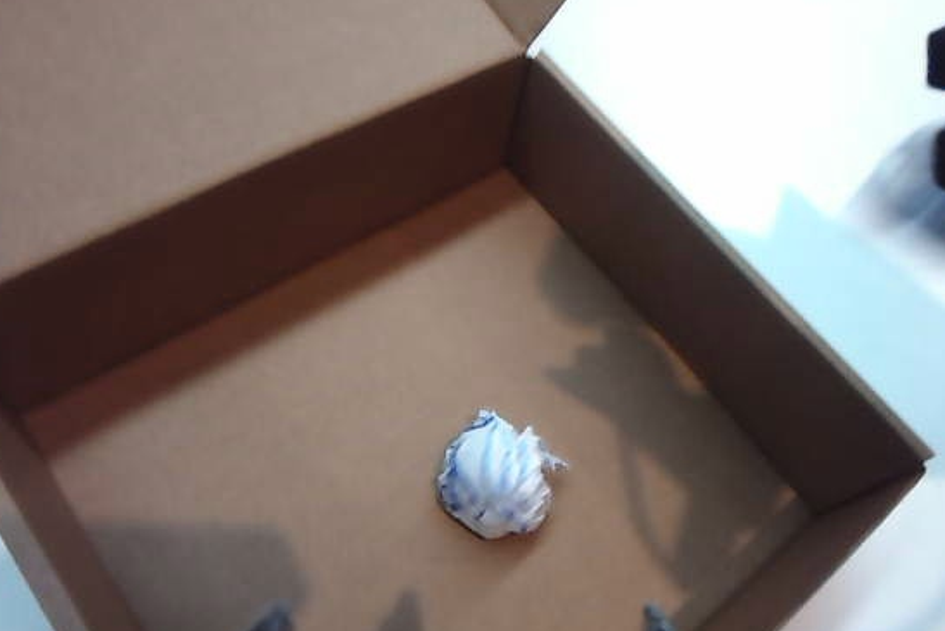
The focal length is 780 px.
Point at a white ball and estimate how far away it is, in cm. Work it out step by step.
Location: (496, 479)
Opposite edges: (444, 456), (550, 501)
Span in pixels = √((550 − 444)² + (501 − 456)²) = 115 px
Physical span ≈ 3.6 cm
Distance = focal length × physical span ÷ span in pixels = 780 × 3.6 ÷ 115 = 24.4 cm
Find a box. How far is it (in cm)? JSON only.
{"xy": [494, 133], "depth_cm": 30.2}
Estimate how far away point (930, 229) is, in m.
0.36
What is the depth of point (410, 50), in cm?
26.2
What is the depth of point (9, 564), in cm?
22.4
